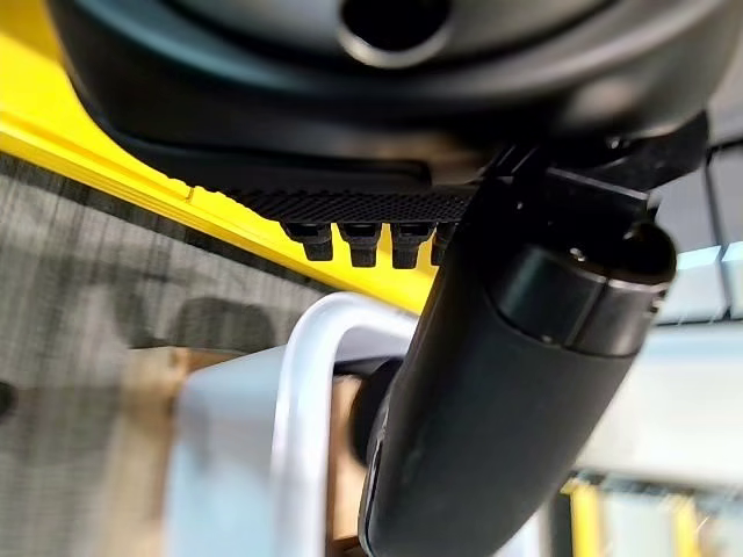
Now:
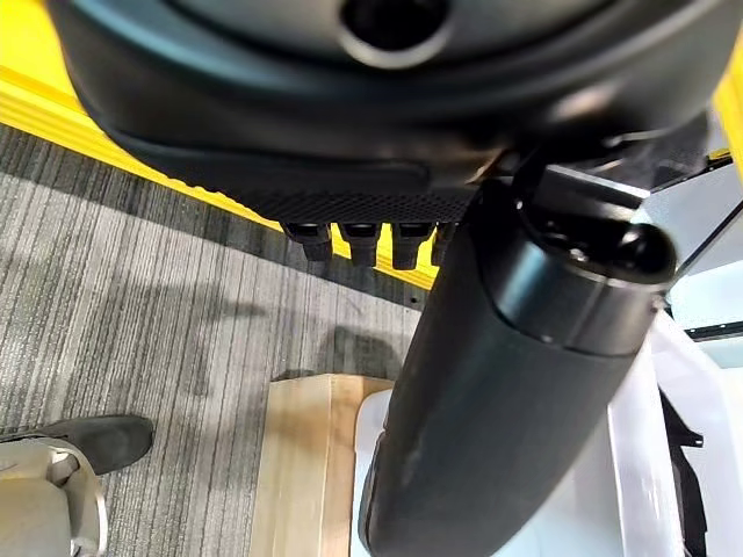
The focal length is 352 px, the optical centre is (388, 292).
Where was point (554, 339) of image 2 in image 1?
on the gripper
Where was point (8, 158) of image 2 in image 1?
out of view
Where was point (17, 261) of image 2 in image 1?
out of view
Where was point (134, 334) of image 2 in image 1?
out of view
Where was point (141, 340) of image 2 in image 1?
out of view
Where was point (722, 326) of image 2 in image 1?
hidden
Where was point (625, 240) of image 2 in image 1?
on the gripper
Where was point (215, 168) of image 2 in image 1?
on the gripper
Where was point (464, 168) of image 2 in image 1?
on the gripper
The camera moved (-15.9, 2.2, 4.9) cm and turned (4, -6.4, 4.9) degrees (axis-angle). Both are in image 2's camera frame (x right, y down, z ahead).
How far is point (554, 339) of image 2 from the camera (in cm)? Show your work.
Same point in image 1: it moves with the camera, so can't triangulate
Depth by eye ≈ 6.3 cm
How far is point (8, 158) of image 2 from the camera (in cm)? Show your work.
Same point in image 1: out of view, so can't triangulate
Depth by eye ≈ 44.7 cm
